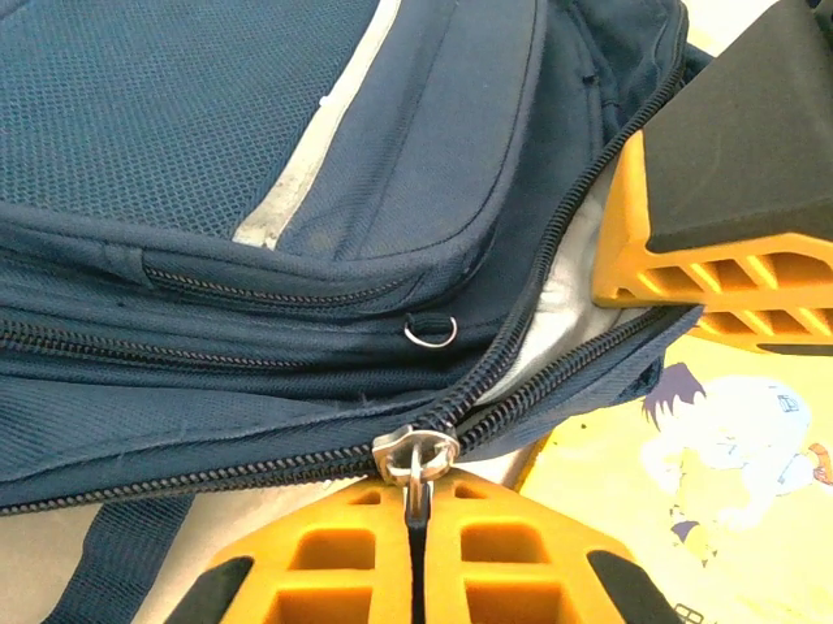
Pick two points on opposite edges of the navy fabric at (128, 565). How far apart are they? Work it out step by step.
Physical size ≈ 2.7 cm
Edge pixels: (84, 543), (155, 578)
Size in pixels = √((155 - 84)² + (578 - 543)²) = 79 px
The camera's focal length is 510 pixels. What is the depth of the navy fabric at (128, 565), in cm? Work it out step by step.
Distance from the camera = focal length × physical size / size in pixels = 510 × 2.7 / 79 = 17.4 cm
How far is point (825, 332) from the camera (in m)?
0.099
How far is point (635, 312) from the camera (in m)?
0.126
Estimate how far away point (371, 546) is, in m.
0.072
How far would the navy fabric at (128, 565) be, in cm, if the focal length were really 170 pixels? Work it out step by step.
Distance from the camera = focal length × physical size / size in pixels = 170 × 2.7 / 79 = 5.8 cm
